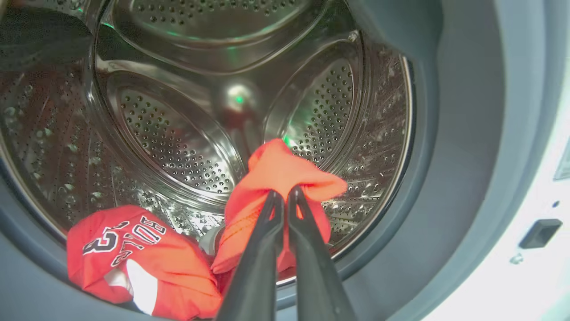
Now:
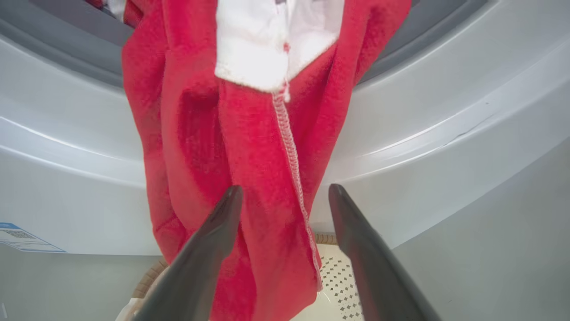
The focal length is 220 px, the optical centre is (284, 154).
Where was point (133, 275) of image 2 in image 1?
out of view
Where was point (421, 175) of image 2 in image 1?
out of view
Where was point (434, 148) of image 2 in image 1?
out of view
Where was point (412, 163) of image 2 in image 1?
out of view
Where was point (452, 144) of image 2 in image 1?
out of view
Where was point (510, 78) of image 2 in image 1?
out of view
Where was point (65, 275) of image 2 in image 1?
out of view
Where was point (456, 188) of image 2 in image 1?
out of view
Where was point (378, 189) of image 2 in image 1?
out of view
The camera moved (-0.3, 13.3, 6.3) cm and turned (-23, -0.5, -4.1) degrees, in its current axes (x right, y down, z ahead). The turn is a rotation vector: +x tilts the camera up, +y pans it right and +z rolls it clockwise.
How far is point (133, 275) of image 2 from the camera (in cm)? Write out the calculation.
In image 1: out of view, so can't triangulate
Depth by eye: about 32.9 cm
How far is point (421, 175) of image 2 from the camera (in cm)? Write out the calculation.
In image 1: out of view, so can't triangulate
Depth by eye: about 18.2 cm
